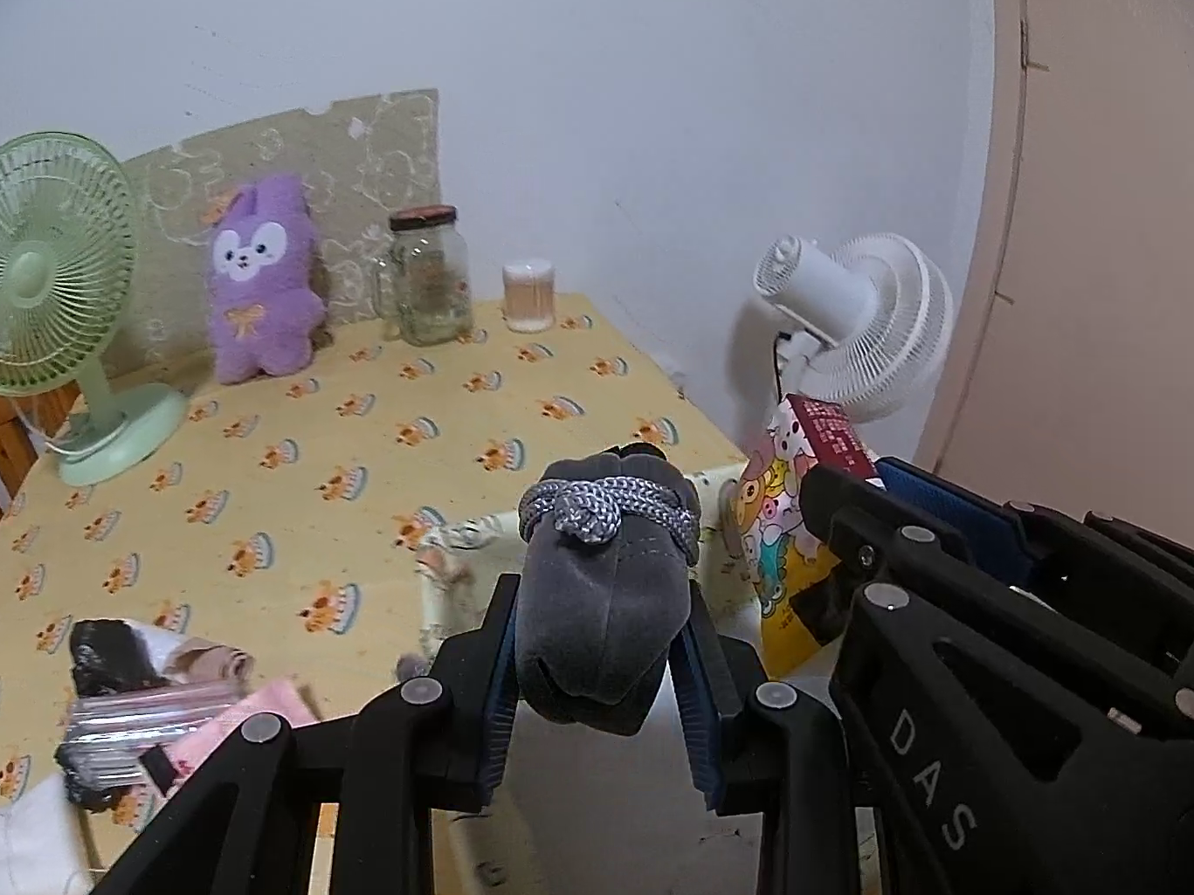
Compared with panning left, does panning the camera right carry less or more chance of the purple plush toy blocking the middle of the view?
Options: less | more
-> less
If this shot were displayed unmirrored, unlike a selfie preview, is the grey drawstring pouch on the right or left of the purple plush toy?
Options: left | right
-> right
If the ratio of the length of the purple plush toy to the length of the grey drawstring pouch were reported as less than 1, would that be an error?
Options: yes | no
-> yes
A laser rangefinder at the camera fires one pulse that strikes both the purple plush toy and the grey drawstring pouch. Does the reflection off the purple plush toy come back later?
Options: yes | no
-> yes
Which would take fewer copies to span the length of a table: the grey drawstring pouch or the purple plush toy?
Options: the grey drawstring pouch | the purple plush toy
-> the purple plush toy
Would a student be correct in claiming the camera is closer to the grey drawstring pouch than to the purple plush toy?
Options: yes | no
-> yes
